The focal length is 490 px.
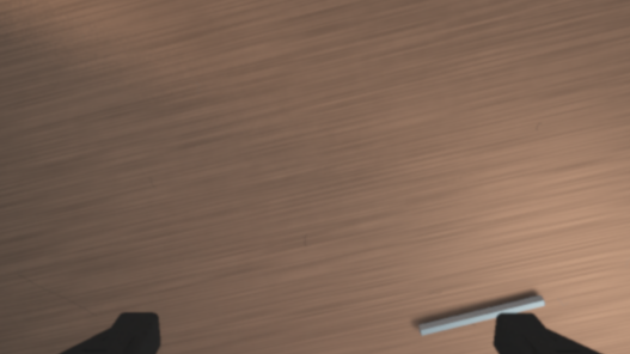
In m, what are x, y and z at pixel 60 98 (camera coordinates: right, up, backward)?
(-0.106, 0.033, -0.201)

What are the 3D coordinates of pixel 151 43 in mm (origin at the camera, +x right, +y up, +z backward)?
(-66, 54, -196)

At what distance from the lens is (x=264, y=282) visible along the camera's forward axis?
0.739ft

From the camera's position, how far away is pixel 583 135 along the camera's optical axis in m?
0.208

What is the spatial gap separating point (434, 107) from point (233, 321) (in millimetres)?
134

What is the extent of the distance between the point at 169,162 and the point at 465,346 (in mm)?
163

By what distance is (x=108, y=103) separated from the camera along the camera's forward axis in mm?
202

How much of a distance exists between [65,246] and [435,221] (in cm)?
16.8

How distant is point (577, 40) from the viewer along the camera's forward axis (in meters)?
0.197

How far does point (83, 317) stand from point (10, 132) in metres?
0.091

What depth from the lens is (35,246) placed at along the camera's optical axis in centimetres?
21.9

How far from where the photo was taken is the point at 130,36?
7.67 inches

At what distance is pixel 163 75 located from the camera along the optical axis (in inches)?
7.84

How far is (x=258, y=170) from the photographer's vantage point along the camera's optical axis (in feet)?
0.691

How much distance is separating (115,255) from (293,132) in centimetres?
10.0

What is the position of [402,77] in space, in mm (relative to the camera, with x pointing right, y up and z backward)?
(36, 41, -201)

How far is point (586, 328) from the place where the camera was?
0.766 feet

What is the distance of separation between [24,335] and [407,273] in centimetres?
18.5
